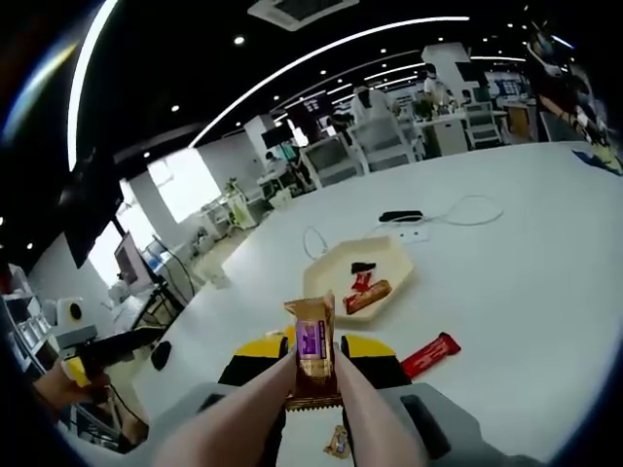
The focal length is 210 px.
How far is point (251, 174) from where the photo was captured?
5.96 meters

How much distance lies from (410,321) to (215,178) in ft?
19.30

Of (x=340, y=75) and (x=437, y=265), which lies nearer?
(x=437, y=265)

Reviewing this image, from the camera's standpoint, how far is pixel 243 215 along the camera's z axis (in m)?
3.85

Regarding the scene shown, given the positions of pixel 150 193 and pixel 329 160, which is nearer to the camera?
pixel 329 160

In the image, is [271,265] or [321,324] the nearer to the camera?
[321,324]

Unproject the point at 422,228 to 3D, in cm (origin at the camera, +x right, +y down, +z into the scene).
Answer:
(24.1, -2.9, 41.3)

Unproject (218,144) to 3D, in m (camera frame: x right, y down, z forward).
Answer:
(-2.831, -2.861, 5.130)

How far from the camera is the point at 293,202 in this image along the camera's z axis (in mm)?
1088

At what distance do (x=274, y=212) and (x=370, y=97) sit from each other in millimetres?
1660

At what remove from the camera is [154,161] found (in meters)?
3.62

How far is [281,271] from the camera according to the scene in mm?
527

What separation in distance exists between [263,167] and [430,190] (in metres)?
6.36

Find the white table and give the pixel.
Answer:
(526, 292)

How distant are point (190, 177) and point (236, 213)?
6.856ft

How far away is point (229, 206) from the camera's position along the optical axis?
405.3cm

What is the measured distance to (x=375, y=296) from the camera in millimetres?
306

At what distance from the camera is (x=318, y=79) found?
4279 millimetres
